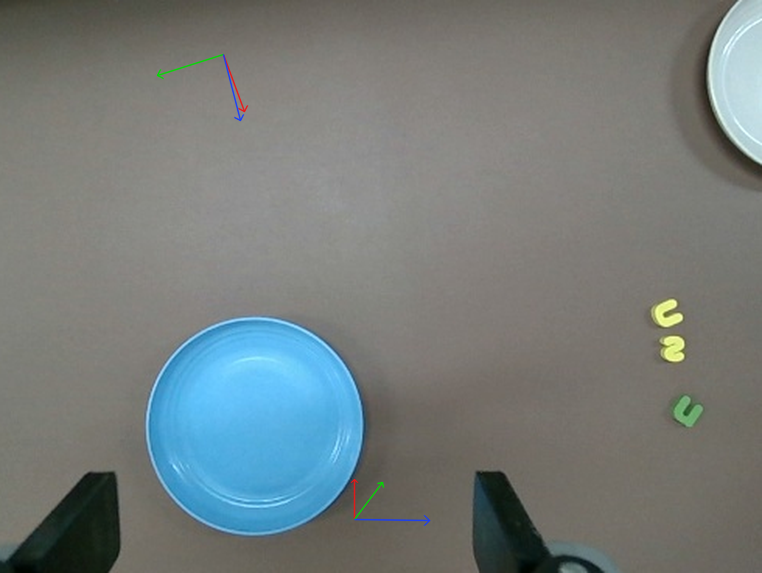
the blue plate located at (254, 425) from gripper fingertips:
41.9 cm
